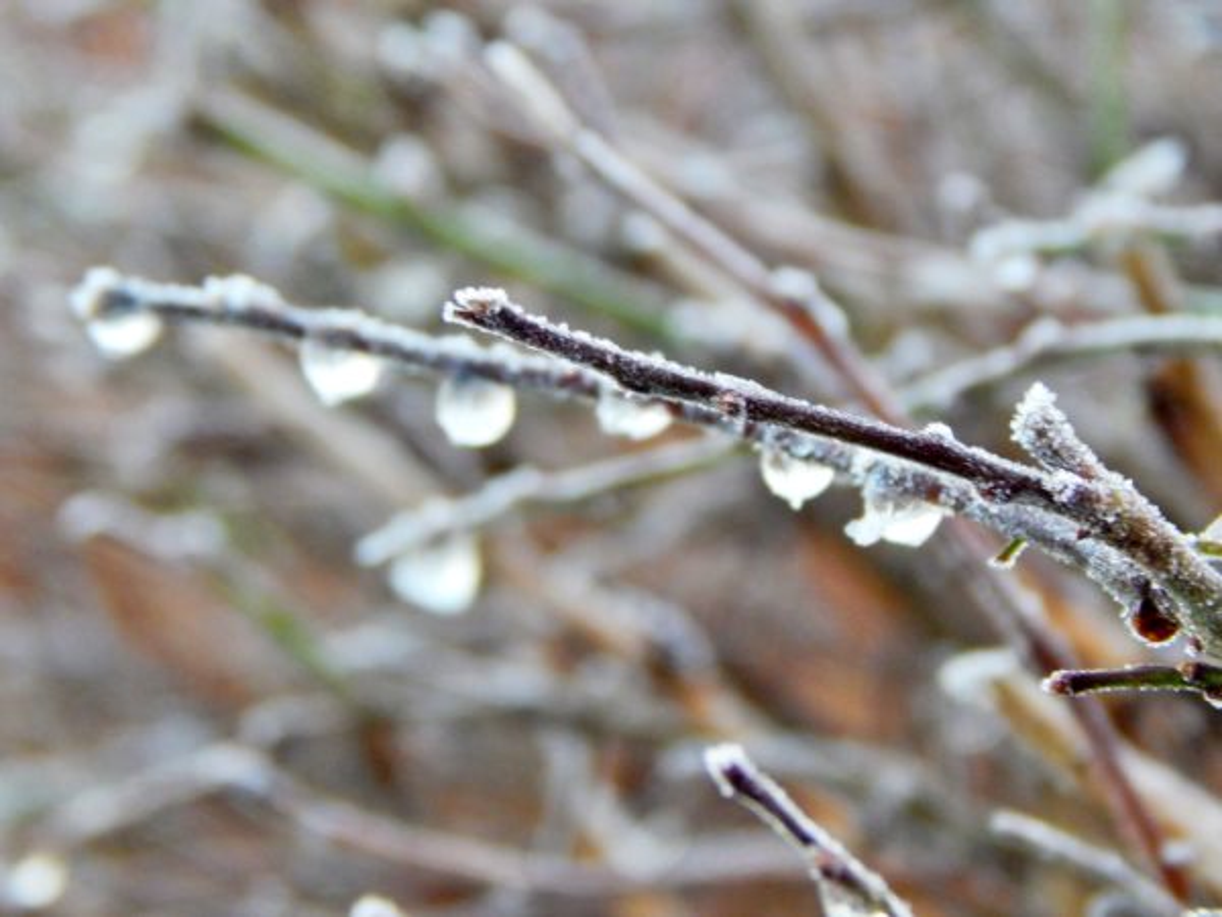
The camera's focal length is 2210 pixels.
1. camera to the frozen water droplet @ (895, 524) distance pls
9.4 cm
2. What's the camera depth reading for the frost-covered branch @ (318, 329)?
10.2 cm
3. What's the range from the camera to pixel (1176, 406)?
14.2 cm
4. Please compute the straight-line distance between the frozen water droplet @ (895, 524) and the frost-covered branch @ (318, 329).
2.8 cm
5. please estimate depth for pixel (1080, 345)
12.9 cm
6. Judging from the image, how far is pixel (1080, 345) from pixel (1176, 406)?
1.6 cm
